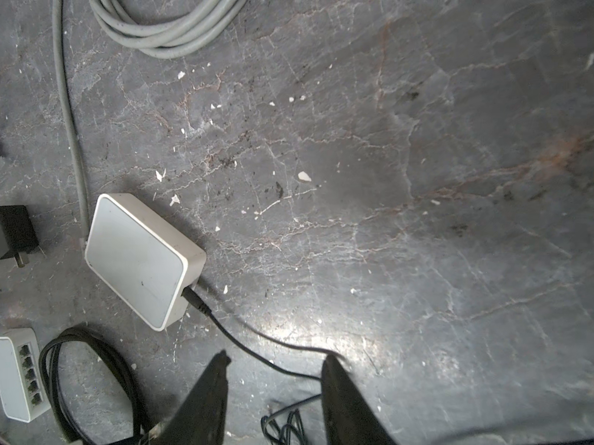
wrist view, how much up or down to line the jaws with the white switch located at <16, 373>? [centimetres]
down by 20.8
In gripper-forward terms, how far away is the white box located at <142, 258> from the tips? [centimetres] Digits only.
10.2
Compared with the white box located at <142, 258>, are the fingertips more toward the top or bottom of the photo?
bottom
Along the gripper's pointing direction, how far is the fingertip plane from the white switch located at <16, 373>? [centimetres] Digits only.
13.8
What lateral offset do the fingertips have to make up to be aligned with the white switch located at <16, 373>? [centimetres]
left by 31.9
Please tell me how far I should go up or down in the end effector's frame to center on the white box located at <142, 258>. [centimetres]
down by 2.3
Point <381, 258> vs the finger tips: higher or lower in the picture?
higher
